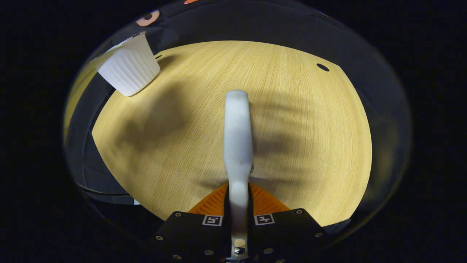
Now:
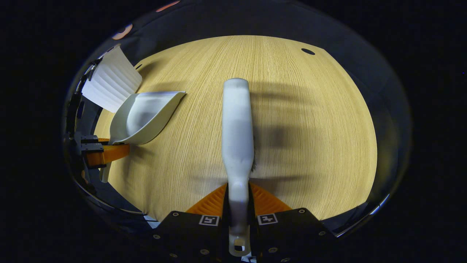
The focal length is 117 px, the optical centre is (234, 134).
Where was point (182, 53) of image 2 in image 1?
[201, 52]
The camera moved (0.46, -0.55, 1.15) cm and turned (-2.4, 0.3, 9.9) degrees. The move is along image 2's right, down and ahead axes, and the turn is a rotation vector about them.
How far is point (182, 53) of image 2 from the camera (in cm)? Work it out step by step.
Match in image 1: (201, 52)
Lens distortion: too large to triangulate
Depth ≈ 26.1 cm
